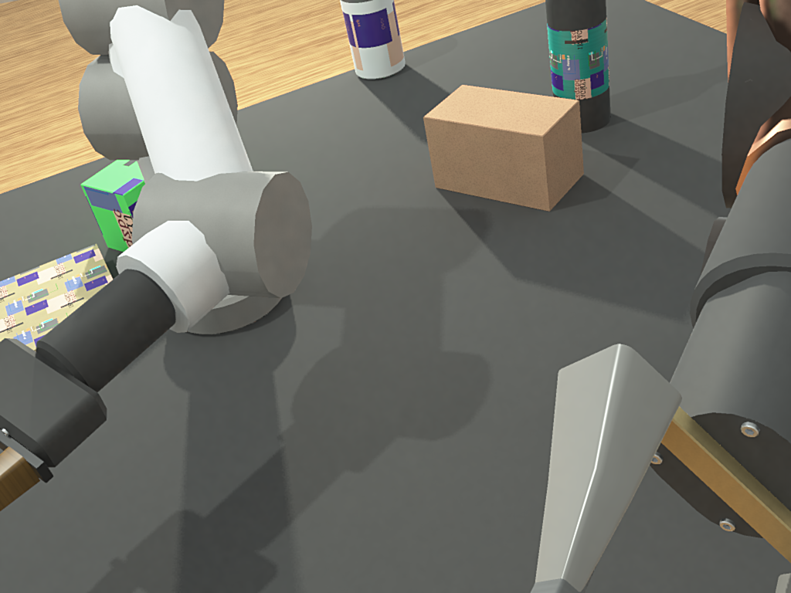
### In this picture, how far from the camera is the box at 506,145 (mm)? Leave out the unit.
879

### What is the depth separation between point 604,90 and point 276,52, the farther of the two (mm)? Leave out the unit.
2220

### Find the distance between point 418,138 and the camera. (Unit: mm) Leave out the unit.
1061

### How far away from the viewer does point 94,207 sit (mm)? Leave out the unit.
955

### please estimate depth for point 563,447
(Unit: mm) Leave out the unit.
262

### Camera-to-point 93,260 range (mm)? Leave out the unit.
927

### camera to point 575,63 distance pls
(Unit: mm) Leave out the unit.
958

### Give an estimate of the distance between point 575,63 and the box at 506,145. (Unit: mm) Leave out the unit.
148

